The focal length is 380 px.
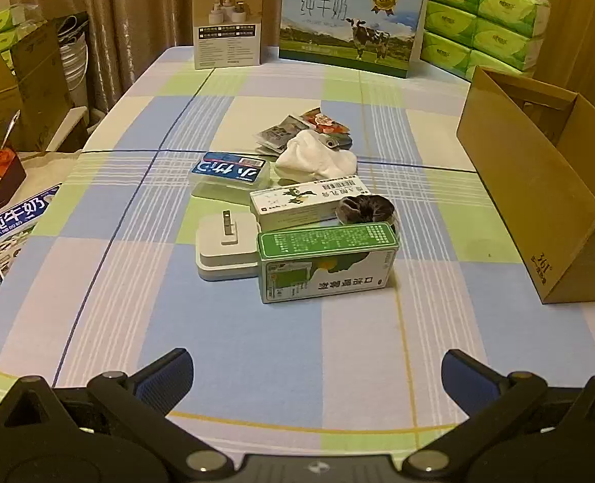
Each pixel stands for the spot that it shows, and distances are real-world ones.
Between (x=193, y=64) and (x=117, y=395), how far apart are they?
789 millimetres

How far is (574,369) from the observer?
0.944 feet

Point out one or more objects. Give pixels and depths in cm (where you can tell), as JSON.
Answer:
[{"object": "dark scrunchie", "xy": [365, 209], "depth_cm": 39.0}, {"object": "long white box", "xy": [311, 202], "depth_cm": 39.9}, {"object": "milk carton case", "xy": [351, 24], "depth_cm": 67.8}, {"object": "white cloth", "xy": [316, 161], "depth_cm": 44.6}, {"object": "blue-labelled clear case", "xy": [230, 171]}, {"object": "white charger plug", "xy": [225, 250], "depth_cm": 34.0}]

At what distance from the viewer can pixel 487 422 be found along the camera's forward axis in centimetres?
6.7

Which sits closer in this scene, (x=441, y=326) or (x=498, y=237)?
(x=441, y=326)

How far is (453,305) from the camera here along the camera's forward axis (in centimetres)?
34.3

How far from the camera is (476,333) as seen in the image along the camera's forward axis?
1.053ft

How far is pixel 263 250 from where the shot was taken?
0.992 ft

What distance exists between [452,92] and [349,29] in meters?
0.251

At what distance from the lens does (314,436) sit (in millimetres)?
254

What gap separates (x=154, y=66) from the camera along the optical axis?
725mm

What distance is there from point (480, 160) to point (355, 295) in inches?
12.19

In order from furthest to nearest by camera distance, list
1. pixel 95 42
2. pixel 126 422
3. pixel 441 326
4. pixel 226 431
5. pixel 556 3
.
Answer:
pixel 95 42
pixel 556 3
pixel 441 326
pixel 226 431
pixel 126 422

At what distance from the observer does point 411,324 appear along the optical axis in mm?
327

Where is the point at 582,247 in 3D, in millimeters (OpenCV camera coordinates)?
(266, 3, 284)

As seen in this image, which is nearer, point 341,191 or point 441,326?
point 441,326

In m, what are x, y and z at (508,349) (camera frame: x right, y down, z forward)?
(0.198, 0.100, 0.308)

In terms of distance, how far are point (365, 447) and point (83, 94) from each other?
1800 mm
